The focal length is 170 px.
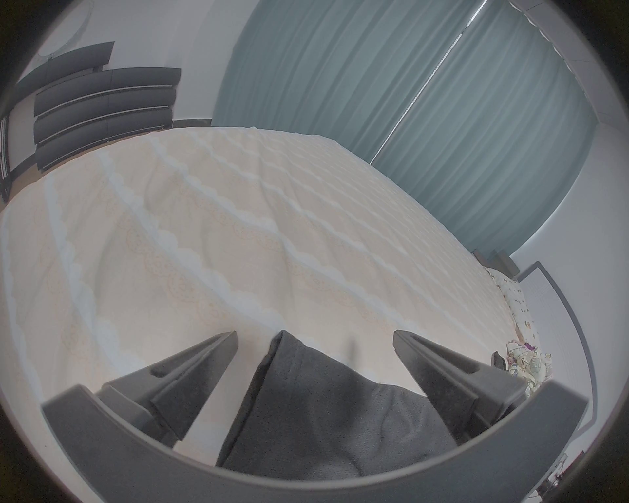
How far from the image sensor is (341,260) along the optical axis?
196 millimetres

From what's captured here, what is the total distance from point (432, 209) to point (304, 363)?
5.251 feet

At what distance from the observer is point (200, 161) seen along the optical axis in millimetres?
199

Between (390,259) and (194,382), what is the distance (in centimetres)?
27.0

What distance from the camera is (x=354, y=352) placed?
125 millimetres

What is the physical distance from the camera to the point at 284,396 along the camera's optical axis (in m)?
0.073

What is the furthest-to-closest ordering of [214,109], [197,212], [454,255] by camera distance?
[214,109] > [454,255] > [197,212]

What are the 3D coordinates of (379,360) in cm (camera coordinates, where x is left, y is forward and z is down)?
(-5.9, 12.9, 9.6)

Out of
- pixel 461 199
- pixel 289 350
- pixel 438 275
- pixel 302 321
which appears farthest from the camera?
pixel 461 199

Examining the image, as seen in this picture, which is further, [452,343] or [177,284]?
[452,343]

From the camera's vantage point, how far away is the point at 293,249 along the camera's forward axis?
172mm

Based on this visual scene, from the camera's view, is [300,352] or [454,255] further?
[454,255]

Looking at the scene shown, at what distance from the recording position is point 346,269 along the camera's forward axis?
0.620ft

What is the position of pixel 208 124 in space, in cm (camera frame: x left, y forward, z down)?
(119.5, 145.4, -144.2)

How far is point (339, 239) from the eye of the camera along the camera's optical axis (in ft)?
0.727

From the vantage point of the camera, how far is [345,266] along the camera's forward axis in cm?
19.2

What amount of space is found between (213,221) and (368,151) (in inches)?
54.94

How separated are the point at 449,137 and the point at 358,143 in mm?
723

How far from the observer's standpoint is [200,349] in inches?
2.41

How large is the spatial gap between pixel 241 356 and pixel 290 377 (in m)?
0.033

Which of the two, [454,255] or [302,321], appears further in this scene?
[454,255]

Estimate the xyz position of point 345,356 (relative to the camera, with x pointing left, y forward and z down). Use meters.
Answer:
(-0.025, 0.119, 0.082)

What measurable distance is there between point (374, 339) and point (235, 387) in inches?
4.76
